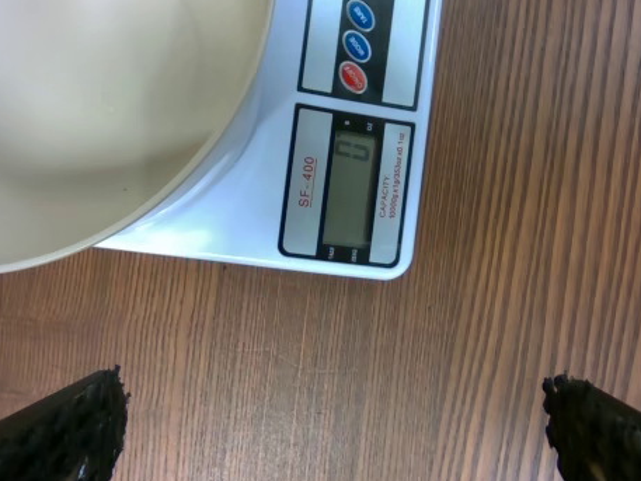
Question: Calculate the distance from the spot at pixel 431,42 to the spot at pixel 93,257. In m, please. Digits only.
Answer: 0.19

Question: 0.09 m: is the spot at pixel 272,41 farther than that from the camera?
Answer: yes

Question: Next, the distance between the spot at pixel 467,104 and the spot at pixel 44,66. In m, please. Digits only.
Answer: 0.19

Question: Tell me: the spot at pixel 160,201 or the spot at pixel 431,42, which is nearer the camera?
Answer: spot at pixel 160,201

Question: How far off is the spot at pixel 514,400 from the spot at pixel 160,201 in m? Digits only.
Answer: 0.20

